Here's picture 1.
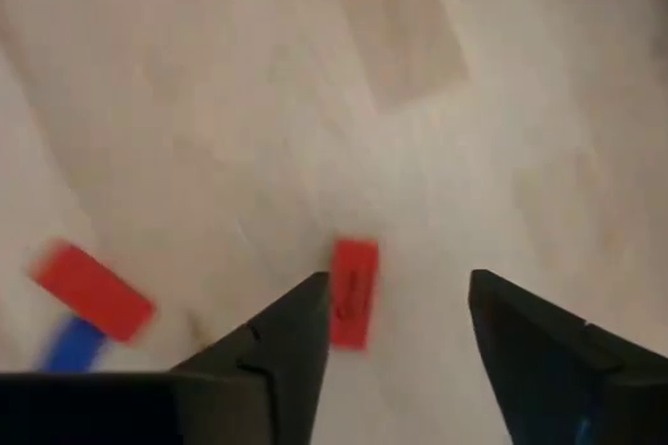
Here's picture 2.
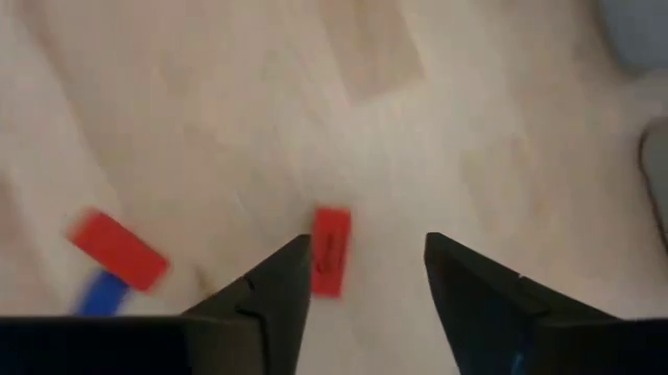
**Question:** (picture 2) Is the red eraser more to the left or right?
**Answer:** Left

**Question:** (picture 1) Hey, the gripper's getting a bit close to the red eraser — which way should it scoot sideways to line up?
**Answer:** Left

